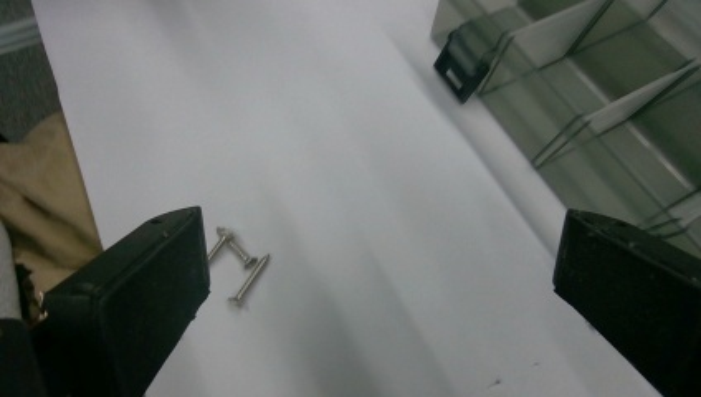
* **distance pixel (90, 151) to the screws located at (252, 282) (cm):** 10.7
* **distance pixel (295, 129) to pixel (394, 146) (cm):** 5.1
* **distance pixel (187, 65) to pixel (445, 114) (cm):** 14.2
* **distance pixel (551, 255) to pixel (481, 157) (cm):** 5.5
